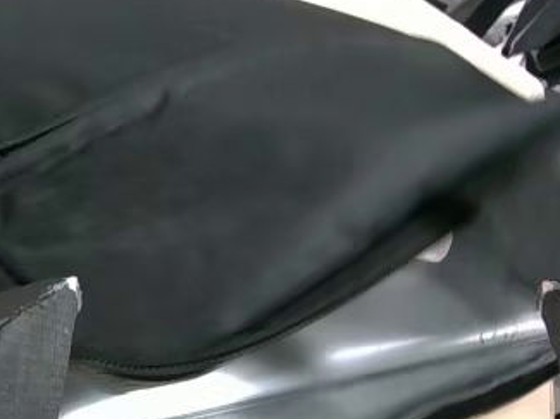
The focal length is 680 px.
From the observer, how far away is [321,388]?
25.1 cm

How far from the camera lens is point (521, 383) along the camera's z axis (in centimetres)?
30.5

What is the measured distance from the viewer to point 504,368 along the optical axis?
0.304 m

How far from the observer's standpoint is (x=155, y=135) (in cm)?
26.3

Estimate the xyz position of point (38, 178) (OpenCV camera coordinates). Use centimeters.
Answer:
(-8.3, -1.1, 23.1)

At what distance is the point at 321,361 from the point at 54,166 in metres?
0.121

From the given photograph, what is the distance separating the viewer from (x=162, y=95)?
27.6 centimetres

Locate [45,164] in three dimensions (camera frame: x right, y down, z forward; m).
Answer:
(-0.082, -0.016, 0.236)

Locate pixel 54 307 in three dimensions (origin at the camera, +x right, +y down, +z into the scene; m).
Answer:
(-0.030, 0.013, 0.091)

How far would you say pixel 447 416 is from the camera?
276 millimetres

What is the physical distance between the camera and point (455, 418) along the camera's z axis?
27.8cm

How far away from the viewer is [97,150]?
0.814 ft

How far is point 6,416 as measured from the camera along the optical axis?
0.073m
